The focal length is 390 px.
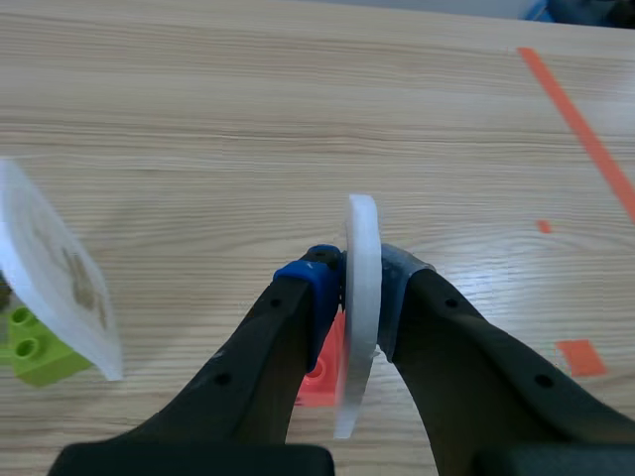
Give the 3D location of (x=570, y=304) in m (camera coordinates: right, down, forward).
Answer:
(0.145, 0.034, 0.225)

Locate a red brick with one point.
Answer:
(319, 375)

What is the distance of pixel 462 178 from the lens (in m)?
0.275

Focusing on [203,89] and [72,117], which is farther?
[203,89]

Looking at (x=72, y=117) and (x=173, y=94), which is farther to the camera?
(x=173, y=94)

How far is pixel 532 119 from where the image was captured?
1.074 feet

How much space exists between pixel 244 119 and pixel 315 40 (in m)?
0.132

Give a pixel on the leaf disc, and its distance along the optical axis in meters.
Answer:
(359, 308), 0.116 meters

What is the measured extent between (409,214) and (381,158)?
0.170 ft

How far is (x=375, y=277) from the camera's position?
116mm

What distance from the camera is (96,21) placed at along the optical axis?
1.077 ft

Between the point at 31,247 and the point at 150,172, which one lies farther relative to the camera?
the point at 150,172

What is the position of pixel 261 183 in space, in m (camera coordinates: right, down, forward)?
(-0.038, -0.039, 0.248)

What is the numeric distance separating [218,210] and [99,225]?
0.214 feet

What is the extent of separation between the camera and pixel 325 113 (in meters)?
0.296

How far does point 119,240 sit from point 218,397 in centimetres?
16.8

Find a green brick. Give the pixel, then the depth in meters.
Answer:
(35, 347), 0.161 meters

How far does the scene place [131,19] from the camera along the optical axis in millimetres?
337

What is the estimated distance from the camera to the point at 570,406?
71mm

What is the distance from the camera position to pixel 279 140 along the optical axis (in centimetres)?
27.3
